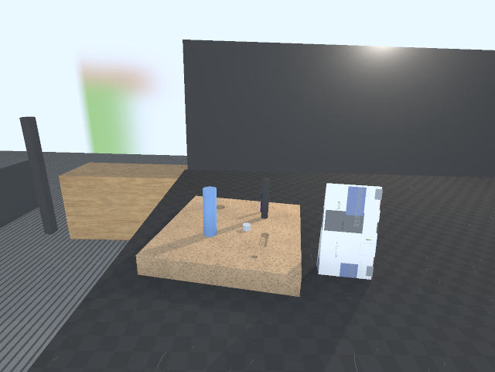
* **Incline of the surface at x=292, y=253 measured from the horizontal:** 0 deg
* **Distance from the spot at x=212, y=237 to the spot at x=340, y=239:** 6.7 inches
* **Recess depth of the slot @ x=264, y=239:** 0.2 inches
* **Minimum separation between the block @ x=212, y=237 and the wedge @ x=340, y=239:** 0.9 inches
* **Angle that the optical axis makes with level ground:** 18 deg
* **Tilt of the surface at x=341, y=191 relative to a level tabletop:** 79 deg
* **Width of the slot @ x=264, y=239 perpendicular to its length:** 0.4 inches
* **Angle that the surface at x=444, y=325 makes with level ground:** 0 deg
